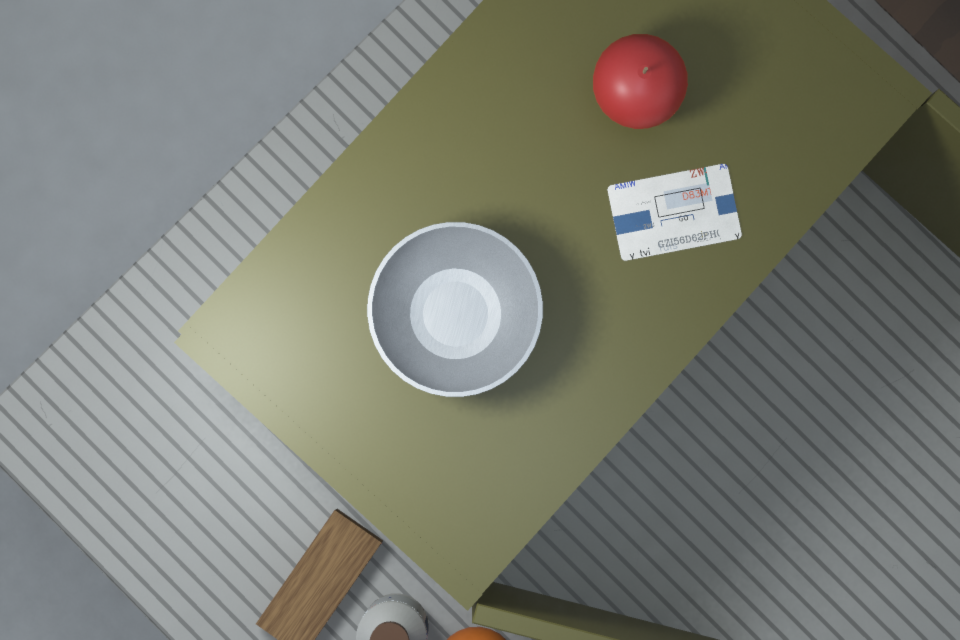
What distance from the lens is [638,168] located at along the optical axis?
1212 mm

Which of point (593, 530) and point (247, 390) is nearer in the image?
point (247, 390)

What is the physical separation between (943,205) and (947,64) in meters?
0.25

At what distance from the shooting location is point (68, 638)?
223.6 centimetres

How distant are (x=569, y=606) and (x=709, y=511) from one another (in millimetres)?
153

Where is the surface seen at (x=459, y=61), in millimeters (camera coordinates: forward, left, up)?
(1217, 14, 182)

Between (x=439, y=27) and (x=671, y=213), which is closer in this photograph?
(x=671, y=213)

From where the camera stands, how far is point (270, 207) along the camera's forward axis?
1.46 m

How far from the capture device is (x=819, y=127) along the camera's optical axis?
1.22 m

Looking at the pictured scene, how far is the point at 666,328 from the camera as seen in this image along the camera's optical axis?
1.20 meters

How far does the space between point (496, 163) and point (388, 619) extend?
37.0 cm

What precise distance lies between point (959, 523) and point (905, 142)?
33.7 cm

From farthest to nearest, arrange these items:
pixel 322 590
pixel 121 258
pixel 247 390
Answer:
pixel 121 258
pixel 322 590
pixel 247 390

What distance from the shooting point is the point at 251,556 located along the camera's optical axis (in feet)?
4.71

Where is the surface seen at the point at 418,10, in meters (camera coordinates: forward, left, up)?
(1.470, 0.052, 0.264)

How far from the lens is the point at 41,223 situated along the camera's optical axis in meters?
2.28

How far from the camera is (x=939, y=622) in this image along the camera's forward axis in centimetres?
143.4

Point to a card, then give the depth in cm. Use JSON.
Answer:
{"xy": [674, 212], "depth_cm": 120.9}

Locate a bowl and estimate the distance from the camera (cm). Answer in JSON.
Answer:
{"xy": [455, 309], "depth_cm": 120.0}
